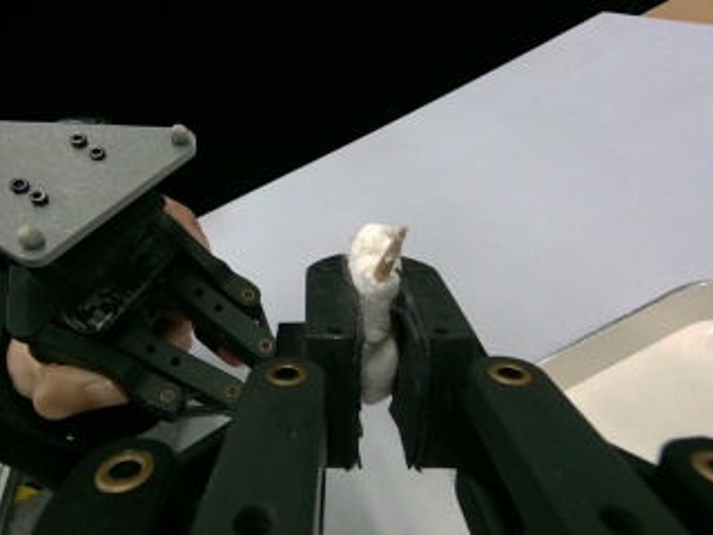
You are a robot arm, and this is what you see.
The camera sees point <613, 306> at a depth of 249 mm.
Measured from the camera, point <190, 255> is 187 mm away.
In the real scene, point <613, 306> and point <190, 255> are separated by 204 mm, point to point.
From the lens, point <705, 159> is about 305 mm away.
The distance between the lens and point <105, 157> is 138 mm.
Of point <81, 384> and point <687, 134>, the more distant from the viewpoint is point <687, 134>.
